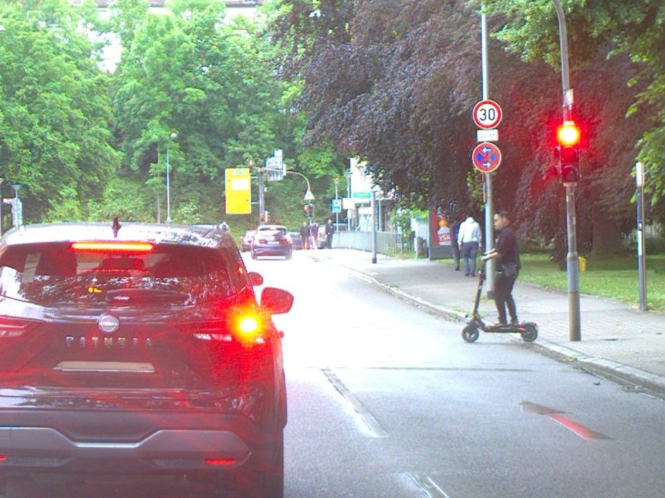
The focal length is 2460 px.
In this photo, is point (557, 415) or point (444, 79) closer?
point (557, 415)

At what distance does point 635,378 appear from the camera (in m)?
28.5

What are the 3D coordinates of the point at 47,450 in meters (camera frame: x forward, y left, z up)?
(11.97, 1.39, -0.98)

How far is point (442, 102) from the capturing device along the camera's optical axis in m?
62.8

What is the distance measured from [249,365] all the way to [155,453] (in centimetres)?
64

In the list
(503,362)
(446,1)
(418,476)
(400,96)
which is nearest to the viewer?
(418,476)

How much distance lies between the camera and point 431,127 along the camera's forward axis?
65.9 meters

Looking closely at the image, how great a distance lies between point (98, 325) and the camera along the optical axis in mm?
12077

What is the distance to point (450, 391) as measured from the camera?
25.3 meters

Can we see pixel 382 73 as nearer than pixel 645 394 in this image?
No

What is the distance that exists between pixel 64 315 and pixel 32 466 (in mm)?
754

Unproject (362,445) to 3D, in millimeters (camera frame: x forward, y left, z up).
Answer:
(18491, -228, -1465)

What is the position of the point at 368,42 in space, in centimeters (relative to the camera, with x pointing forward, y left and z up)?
(7064, -102, 588)

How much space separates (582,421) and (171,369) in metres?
9.32

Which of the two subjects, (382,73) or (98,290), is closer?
(98,290)

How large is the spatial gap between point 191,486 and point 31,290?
1.25 meters

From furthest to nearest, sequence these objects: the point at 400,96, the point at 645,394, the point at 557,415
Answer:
the point at 400,96
the point at 645,394
the point at 557,415

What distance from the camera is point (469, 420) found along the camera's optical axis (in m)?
20.9

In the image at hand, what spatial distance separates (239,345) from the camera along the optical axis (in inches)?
475

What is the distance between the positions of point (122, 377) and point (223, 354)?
0.52 m

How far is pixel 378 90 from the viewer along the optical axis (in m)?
75.5

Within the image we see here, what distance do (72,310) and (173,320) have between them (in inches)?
19.8

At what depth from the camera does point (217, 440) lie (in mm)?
12016
